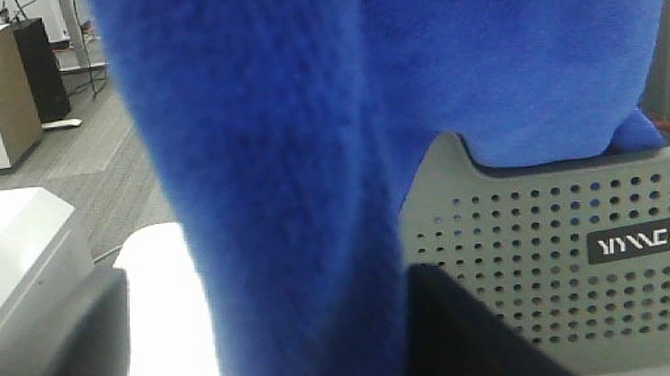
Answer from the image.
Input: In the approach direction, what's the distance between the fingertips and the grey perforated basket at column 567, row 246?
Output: 20.0 cm.
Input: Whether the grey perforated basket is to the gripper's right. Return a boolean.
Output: True
